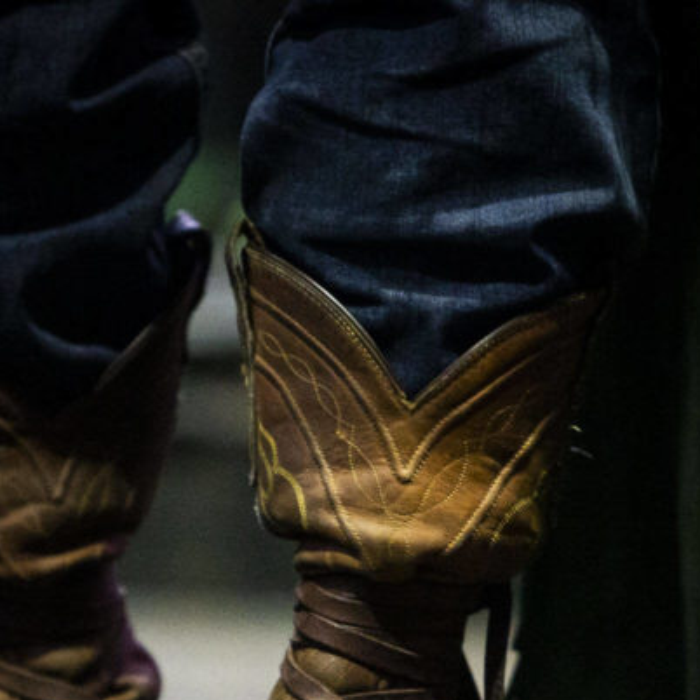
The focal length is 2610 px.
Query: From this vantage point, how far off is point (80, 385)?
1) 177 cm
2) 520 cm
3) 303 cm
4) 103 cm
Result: 4
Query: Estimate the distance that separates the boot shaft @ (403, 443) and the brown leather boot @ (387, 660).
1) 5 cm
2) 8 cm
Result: 2
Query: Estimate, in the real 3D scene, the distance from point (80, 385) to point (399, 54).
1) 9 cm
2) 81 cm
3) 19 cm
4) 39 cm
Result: 3
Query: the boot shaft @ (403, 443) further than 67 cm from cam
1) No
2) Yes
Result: 2
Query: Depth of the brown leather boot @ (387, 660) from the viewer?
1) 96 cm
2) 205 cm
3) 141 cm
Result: 1
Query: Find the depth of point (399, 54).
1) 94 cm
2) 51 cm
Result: 1
